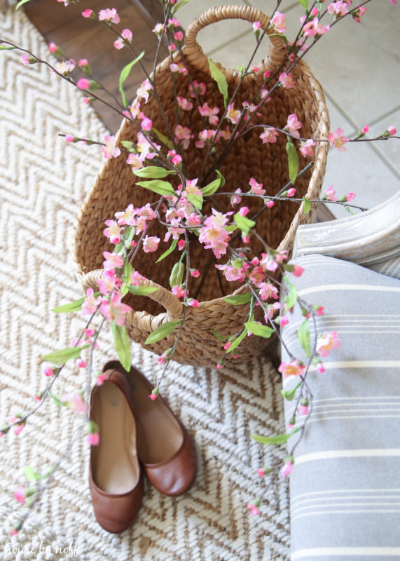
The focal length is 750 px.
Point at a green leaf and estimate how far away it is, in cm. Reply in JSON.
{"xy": [125, 76], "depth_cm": 76.5}
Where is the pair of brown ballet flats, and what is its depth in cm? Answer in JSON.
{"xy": [134, 447], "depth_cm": 112.3}
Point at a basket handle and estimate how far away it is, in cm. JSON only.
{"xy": [154, 296], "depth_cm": 81.0}
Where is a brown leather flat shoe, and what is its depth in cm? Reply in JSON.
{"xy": [114, 456], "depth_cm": 112.6}
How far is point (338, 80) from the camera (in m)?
1.381
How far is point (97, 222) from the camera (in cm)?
101.9
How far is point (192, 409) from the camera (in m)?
1.178
